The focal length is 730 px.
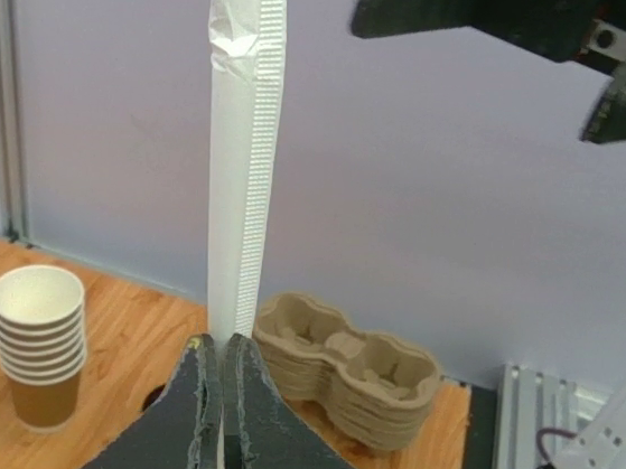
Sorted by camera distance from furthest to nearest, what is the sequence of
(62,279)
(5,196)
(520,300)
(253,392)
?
(5,196)
(520,300)
(62,279)
(253,392)

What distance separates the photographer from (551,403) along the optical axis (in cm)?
94.1

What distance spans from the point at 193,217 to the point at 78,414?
32.1 cm

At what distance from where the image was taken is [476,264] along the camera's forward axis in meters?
0.922

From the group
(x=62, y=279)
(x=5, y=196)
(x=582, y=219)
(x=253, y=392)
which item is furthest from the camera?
(x=5, y=196)

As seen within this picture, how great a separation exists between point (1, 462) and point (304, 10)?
0.581 m

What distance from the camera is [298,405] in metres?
0.848

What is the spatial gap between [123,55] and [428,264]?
1.517ft

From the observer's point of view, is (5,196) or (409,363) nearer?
(409,363)

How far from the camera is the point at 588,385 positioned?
0.974 m

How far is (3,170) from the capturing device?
3.294ft

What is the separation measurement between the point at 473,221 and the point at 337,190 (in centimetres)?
16.5

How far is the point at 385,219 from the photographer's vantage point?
921mm

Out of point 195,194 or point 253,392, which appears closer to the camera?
point 253,392

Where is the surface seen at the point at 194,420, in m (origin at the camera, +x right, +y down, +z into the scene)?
(-0.016, 0.025, 0.097)

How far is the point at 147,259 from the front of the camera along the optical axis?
3.417ft

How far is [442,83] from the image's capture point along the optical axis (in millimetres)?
821

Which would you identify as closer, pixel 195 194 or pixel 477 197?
pixel 477 197

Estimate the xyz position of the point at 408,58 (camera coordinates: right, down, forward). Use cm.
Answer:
(10.1, -19.0, 81.6)

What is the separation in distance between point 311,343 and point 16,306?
343 millimetres

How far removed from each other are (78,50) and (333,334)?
0.477 metres

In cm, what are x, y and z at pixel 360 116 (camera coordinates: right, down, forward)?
(5.2, -13.5, 86.0)

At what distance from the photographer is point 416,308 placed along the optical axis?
97.3 centimetres
